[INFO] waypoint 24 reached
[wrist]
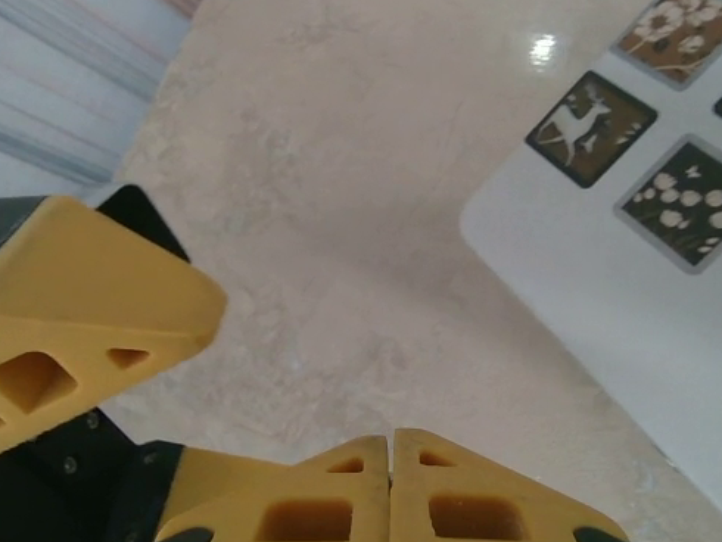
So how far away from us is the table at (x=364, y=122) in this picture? roughly 414 millimeters
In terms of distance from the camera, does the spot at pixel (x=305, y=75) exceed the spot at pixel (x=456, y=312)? yes
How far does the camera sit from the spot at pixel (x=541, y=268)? roughly 220 millimeters
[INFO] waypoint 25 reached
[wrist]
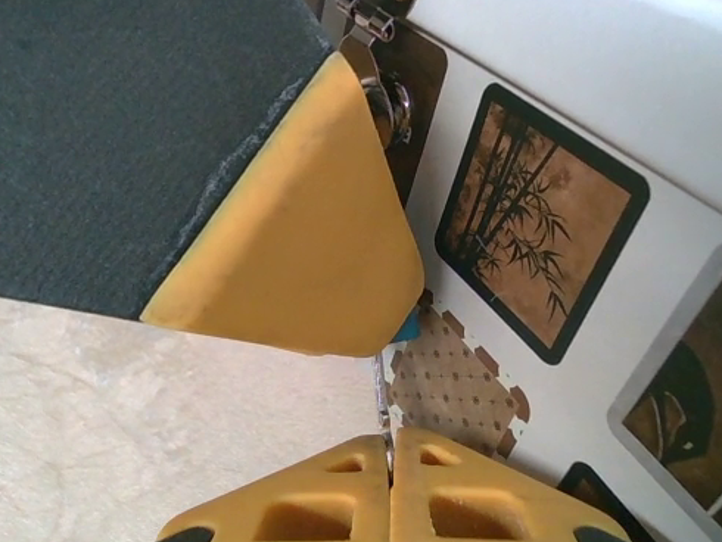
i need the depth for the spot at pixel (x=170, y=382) roughly 235 millimeters
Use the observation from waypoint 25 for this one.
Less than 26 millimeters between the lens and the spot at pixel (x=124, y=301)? no
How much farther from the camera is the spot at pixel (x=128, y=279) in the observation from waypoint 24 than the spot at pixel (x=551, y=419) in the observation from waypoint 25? 22 millimeters
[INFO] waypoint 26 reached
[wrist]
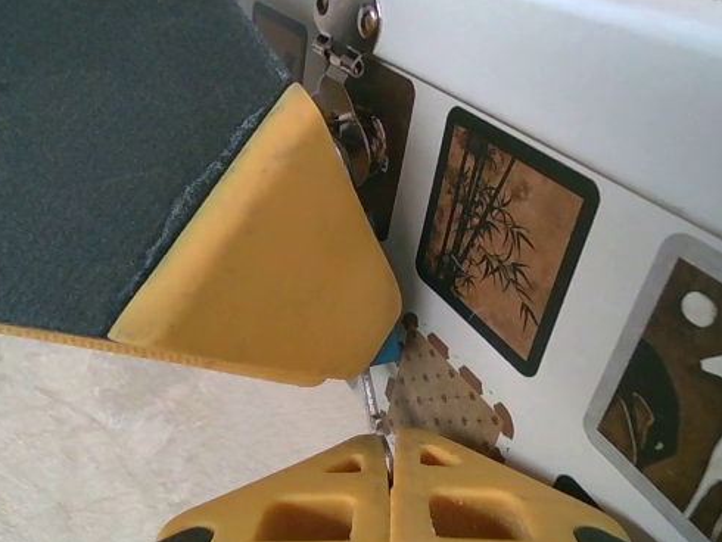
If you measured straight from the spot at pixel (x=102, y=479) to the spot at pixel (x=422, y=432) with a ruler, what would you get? roughly 190 millimeters
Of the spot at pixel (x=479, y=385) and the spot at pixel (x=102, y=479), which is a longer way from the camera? the spot at pixel (x=102, y=479)
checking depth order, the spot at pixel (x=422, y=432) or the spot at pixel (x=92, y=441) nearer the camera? the spot at pixel (x=422, y=432)
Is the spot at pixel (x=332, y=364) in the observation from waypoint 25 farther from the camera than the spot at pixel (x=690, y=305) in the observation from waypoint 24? yes
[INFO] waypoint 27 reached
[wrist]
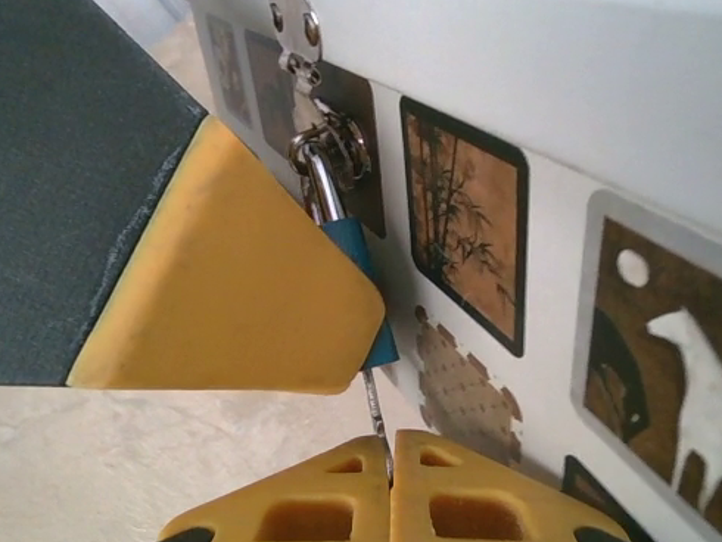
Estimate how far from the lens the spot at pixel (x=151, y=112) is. roughly 68 millimeters
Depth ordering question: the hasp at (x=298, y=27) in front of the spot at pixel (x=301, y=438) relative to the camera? yes
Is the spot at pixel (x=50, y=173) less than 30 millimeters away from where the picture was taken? no
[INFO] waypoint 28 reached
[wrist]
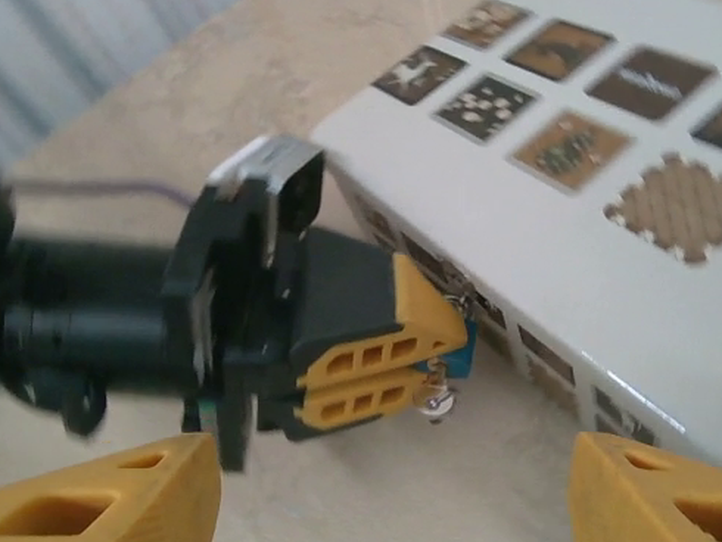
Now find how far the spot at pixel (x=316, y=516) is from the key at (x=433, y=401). roughly 83 millimeters
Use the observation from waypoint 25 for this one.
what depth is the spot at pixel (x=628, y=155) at roughly 59 millimeters
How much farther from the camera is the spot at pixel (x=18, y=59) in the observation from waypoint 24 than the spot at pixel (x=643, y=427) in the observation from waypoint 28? 384 millimeters
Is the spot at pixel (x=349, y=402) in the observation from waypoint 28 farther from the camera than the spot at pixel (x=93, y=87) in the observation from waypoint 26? yes
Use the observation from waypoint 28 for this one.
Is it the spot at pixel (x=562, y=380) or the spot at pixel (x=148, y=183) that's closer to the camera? the spot at pixel (x=562, y=380)
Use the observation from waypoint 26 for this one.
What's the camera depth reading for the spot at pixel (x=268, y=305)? roughly 70 millimeters
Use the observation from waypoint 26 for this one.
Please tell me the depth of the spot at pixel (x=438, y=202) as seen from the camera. roughly 87 millimeters
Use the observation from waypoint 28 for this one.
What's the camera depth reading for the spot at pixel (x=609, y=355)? roughly 179 millimeters
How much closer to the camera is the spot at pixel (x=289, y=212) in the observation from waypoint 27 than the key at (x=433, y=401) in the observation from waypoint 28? 159 millimeters
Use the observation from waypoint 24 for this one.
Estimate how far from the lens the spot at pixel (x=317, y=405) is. roughly 372 millimeters
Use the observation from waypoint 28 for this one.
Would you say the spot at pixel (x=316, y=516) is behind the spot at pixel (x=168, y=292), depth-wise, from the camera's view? yes
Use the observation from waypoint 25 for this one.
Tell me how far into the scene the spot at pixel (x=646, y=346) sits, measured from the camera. roughly 62 millimeters
